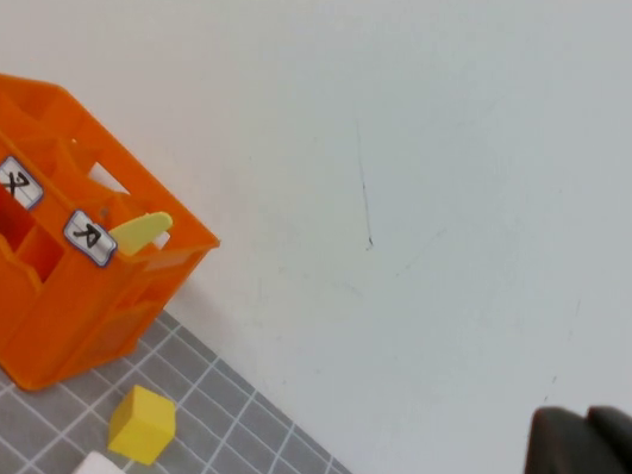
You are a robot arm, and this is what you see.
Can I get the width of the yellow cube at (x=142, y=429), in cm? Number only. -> 4.8
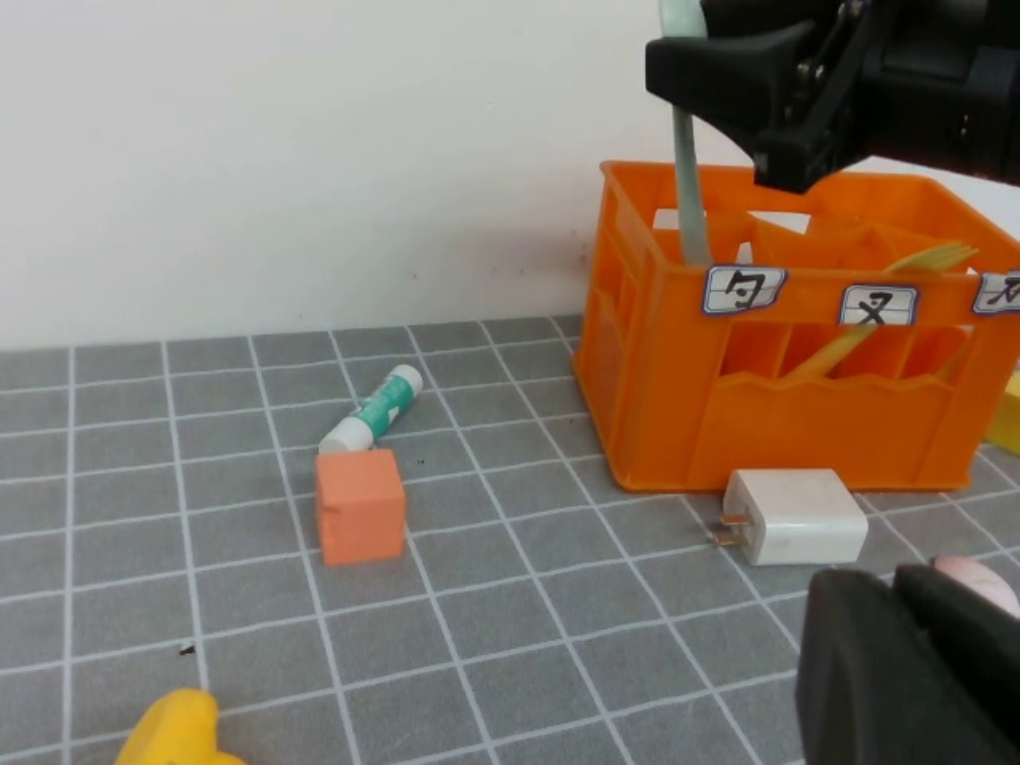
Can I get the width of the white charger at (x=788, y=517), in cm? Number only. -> 4.7
